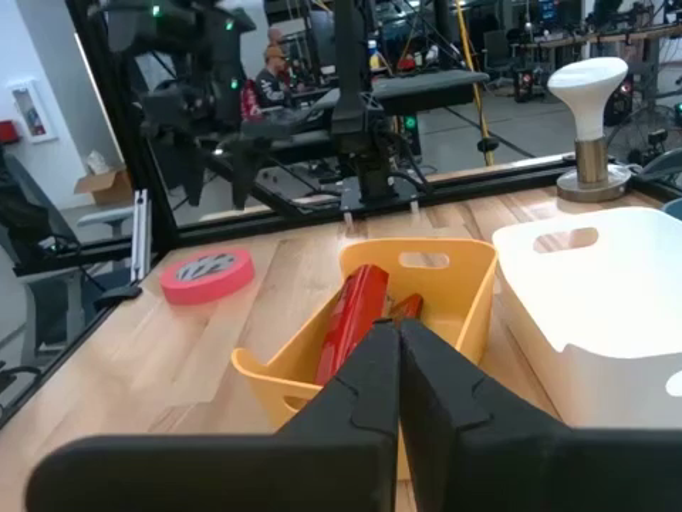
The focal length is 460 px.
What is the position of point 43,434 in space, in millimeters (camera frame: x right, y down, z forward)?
(-242, 145, 378)

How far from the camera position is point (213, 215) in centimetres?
82.5

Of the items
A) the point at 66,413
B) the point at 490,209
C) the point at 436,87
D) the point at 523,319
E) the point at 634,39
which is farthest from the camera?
the point at 634,39

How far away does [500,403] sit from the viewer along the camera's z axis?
0.065m

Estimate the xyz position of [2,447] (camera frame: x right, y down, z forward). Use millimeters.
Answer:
(-272, 154, 374)

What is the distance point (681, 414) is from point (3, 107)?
14.421 feet

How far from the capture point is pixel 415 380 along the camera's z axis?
0.080 meters

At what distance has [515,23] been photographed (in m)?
4.377

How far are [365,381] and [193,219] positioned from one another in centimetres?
79.0

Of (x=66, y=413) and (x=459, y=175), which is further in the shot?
(x=459, y=175)

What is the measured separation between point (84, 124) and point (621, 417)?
421.3 cm

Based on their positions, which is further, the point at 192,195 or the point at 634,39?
the point at 634,39

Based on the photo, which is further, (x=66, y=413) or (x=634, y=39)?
(x=634, y=39)

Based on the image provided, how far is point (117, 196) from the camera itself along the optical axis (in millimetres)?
3592

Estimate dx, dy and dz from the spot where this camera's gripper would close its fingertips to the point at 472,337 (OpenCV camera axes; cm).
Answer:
(7.4, 3.5, 19.5)

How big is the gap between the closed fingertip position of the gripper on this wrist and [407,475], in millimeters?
191

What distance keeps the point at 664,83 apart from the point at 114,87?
13.573 ft

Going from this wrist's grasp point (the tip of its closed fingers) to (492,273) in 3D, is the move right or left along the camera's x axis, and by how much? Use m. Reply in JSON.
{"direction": "right", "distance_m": 0.101}

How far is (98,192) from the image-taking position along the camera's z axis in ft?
11.619

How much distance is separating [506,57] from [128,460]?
5.175 metres

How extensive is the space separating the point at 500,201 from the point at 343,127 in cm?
26.3

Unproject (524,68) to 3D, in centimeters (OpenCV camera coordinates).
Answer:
(182.6, -185.3, 450.4)

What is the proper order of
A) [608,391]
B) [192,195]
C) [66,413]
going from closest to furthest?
1. [608,391]
2. [66,413]
3. [192,195]

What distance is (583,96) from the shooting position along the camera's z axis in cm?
57.6

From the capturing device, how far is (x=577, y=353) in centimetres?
23.1

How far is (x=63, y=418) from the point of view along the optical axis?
39.4 centimetres

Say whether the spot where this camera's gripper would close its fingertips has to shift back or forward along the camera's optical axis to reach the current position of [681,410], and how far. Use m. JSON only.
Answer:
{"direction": "forward", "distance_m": 0.120}
